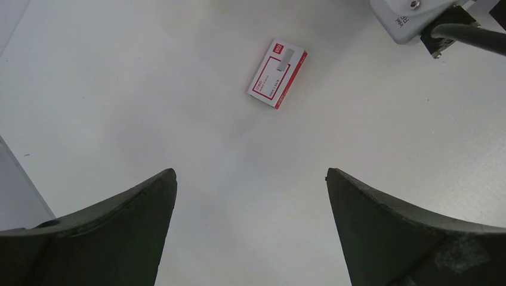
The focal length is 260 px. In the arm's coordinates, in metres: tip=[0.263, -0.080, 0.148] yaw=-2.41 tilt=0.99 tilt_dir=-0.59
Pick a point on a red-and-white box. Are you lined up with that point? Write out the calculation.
Red-and-white box: pixel (285, 56)
Where the gripper would land, going straight down: (297, 168)
Gap right in the image ≈ -0.010 m
Gap up in the image ≈ 0.121 m
Image right, in the arm's axes = (cos(yaw), sin(yaw)) = (cos(-2.41), sin(-2.41)) = (-0.744, -0.668)
Image up, in the arm's axes = (-sin(yaw), cos(yaw)) = (0.668, -0.744)
Move = gap right × image right + gap up × image up = -0.010 × (-0.744, -0.668) + 0.121 × (0.668, -0.744) = (0.088, -0.083) m
Goal = tip + move = (0.263, -0.080) + (0.088, -0.083) = (0.351, -0.163) m
Length of the move = √(0.088² + (-0.083)²) = 0.121 m
Lined up (within 0.02 m)? 0.121 ≥ 0.02, so no
